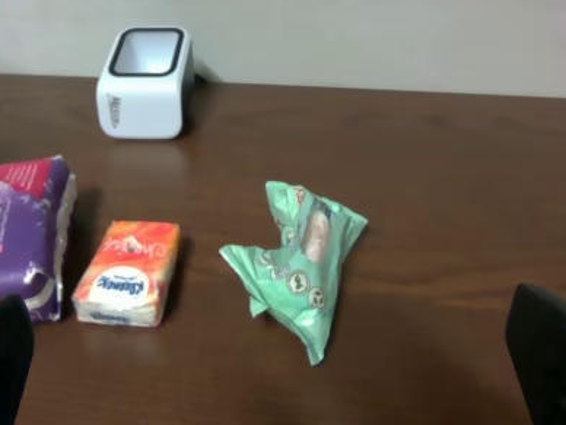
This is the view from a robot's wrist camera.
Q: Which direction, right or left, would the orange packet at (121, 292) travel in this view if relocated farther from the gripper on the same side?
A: left
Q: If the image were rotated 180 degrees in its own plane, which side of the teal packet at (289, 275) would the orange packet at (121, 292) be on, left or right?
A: right
